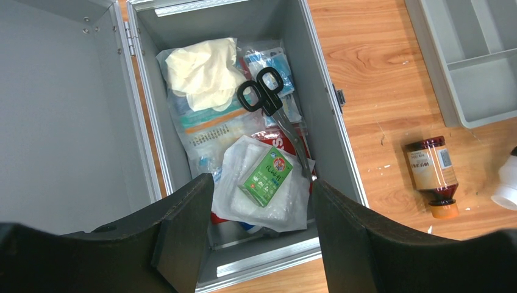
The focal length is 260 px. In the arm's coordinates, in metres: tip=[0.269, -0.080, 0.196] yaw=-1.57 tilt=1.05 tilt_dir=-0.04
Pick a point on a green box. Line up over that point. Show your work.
Green box: at (261, 182)
Spot straight below the gripper: (254, 188)
Gap right in the picture: about 0.007 m
Gap up in the picture: about 0.005 m
Picture right, in the arm's axes = (cos(yaw), sin(yaw)) = (cos(-1.57), sin(-1.57)) = (0.001, -1.000)
Picture up, in the arm's axes = (-sin(yaw), cos(yaw)) = (1.000, 0.001)
Move = gap right * picture right + gap up * picture up = 0.007 * (0.001, -1.000) + 0.005 * (1.000, 0.001) = (0.005, -0.007) m
Goal = tip + move = (0.269, -0.080) + (0.005, -0.007) = (0.274, -0.087) m
Distance to move = sqrt(0.005^2 + (-0.007)^2) = 0.009 m
Lined up before moving (within 0.02 m)? 0.009 < 0.02, so yes
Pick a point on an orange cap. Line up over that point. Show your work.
Orange cap: at (444, 212)
Spot straight below the gripper: (254, 188)
Gap right in the picture: about 0.233 m
Gap up in the picture: about -0.022 m
Picture right, in the arm's axes = (cos(yaw), sin(yaw)) = (cos(-1.57), sin(-1.57)) = (0.001, -1.000)
Picture up, in the arm's axes = (-sin(yaw), cos(yaw)) = (1.000, 0.001)
Move = gap right * picture right + gap up * picture up = 0.233 * (0.001, -1.000) + (-0.022) * (1.000, 0.001) = (-0.022, -0.233) m
Goal = tip + move = (0.269, -0.080) + (-0.022, -0.233) = (0.247, -0.313) m
Distance to move = sqrt((-0.022)^2 + (-0.233)^2) = 0.234 m
Lined up before moving (within 0.02 m)? 0.234 >= 0.02, so no
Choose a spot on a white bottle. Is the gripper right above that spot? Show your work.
White bottle: at (505, 196)
Spot straight below the gripper: (254, 188)
Gap right in the picture: about 0.306 m
Gap up in the picture: about -0.002 m
Picture right, in the arm's axes = (cos(yaw), sin(yaw)) = (cos(-1.57), sin(-1.57)) = (0.001, -1.000)
Picture up, in the arm's axes = (-sin(yaw), cos(yaw)) = (1.000, 0.001)
Move = gap right * picture right + gap up * picture up = 0.306 * (0.001, -1.000) + (-0.002) * (1.000, 0.001) = (-0.002, -0.306) m
Goal = tip + move = (0.269, -0.080) + (-0.002, -0.306) = (0.267, -0.386) m
Distance to move = sqrt((-0.002)^2 + (-0.306)^2) = 0.306 m
Lined up (within 0.02 m)? 0.306 >= 0.02, so no
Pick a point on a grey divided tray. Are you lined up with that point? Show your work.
Grey divided tray: at (466, 28)
Spot straight below the gripper: (254, 188)
Gap right in the picture: about 0.308 m
Gap up in the picture: about 0.241 m
Picture right, in the arm's axes = (cos(yaw), sin(yaw)) = (cos(-1.57), sin(-1.57)) = (0.001, -1.000)
Picture up, in the arm's axes = (-sin(yaw), cos(yaw)) = (1.000, 0.001)
Move = gap right * picture right + gap up * picture up = 0.308 * (0.001, -1.000) + 0.241 * (1.000, 0.001) = (0.241, -0.308) m
Goal = tip + move = (0.269, -0.080) + (0.241, -0.308) = (0.510, -0.388) m
Distance to move = sqrt(0.241^2 + (-0.308)^2) = 0.391 m
Lined up (within 0.02 m)? 0.391 >= 0.02, so no
